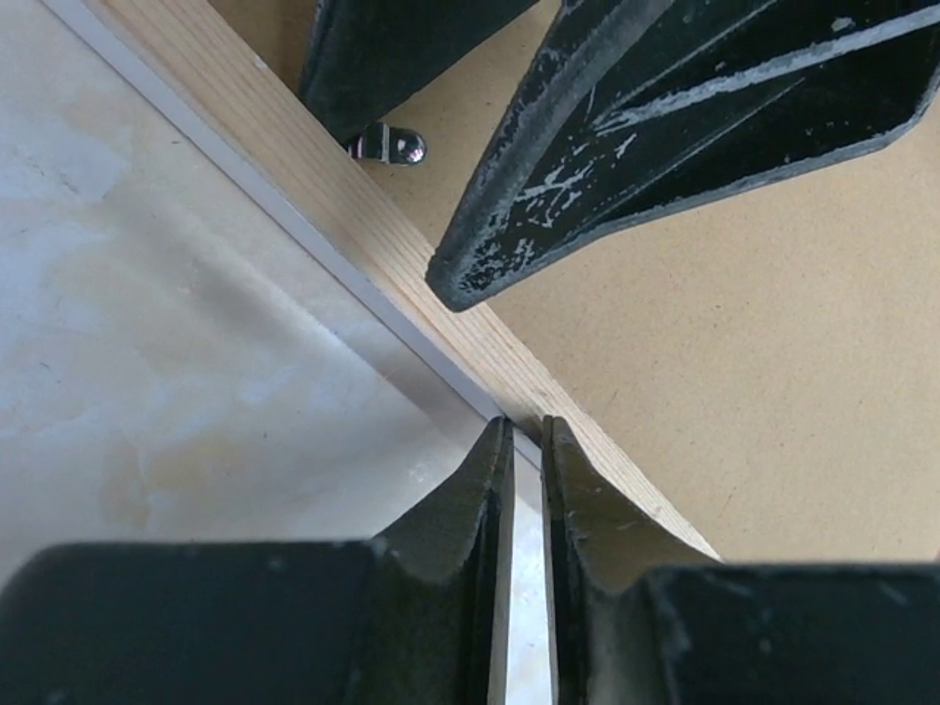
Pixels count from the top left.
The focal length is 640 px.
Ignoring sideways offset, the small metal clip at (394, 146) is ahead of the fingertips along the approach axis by 39 millimeters.
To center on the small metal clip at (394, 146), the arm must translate left.
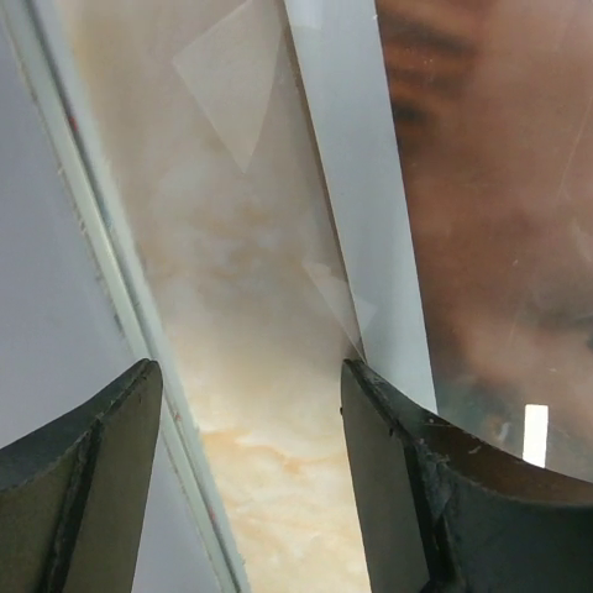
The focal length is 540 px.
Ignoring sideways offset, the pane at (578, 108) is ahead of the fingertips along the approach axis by 9 millimeters.
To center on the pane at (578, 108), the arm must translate right.
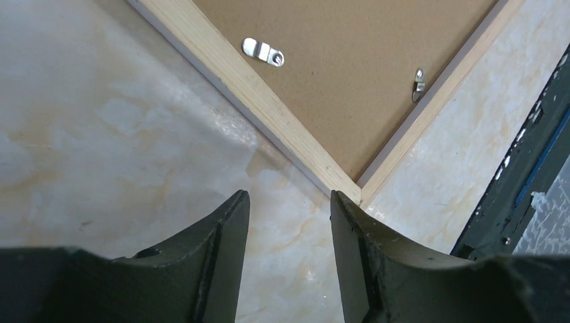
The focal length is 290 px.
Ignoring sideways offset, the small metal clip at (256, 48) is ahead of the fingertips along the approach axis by 53 millimeters.
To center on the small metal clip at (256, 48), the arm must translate left.
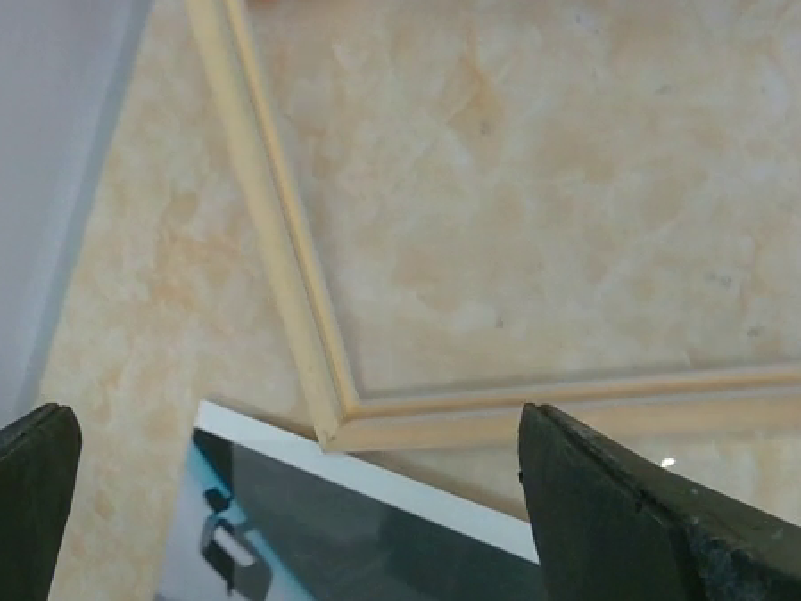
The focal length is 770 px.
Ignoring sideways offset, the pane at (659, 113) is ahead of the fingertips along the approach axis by 218 millimeters.
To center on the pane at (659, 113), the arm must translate right.
